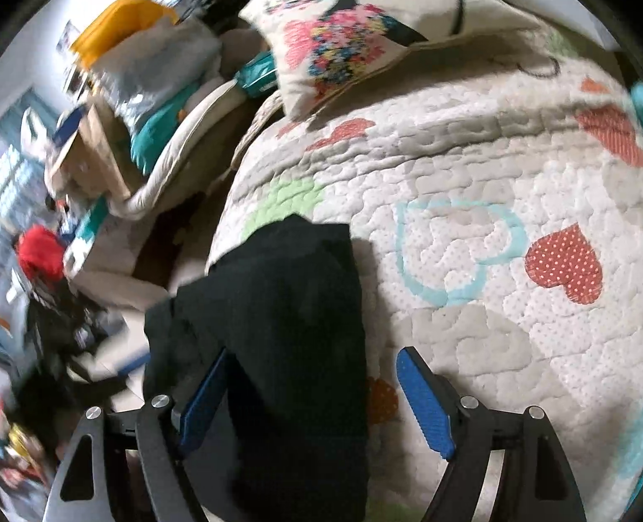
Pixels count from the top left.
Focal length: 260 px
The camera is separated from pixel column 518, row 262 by 13.1 cm.
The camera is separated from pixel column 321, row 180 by 25.2 cm.
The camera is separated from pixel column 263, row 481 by 8.9 cm.
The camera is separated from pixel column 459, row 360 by 12.5 cm.
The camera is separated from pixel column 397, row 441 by 11.5 cm.
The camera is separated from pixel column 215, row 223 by 107.0 cm.
